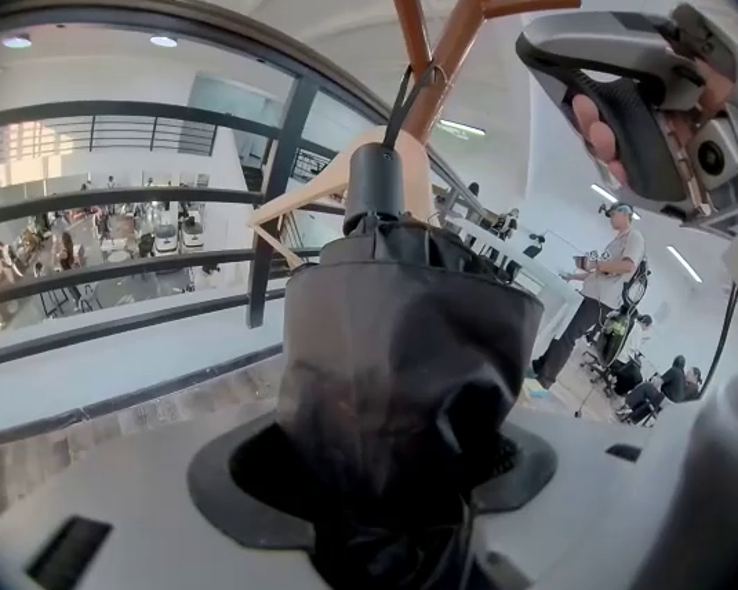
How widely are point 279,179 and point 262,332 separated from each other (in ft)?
1.91

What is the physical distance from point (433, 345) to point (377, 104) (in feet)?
2.68

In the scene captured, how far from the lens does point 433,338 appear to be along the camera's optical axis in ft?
0.21

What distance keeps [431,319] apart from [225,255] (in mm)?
664

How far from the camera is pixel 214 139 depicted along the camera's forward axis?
3791 mm

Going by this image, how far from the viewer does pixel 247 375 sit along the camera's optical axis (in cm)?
67.9

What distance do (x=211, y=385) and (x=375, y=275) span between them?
0.81m

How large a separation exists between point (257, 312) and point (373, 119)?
0.83 metres

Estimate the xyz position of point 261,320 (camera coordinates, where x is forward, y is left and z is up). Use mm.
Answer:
(794, 437, -104)

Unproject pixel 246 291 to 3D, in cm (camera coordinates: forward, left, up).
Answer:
(74.0, 47.2, 1.3)

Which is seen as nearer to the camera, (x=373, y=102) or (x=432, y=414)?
(x=432, y=414)

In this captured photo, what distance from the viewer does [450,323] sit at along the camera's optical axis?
0.07 meters

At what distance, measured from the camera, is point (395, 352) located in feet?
0.20

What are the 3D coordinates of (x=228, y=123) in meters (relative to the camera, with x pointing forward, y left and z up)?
(0.348, 0.329, 0.397)

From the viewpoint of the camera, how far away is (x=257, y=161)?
526.7cm

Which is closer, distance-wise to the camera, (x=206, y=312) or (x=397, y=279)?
(x=397, y=279)

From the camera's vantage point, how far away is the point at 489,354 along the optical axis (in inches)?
2.60

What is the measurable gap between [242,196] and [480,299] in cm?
63.3

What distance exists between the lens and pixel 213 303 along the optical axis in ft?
1.99

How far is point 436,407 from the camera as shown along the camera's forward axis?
0.200ft
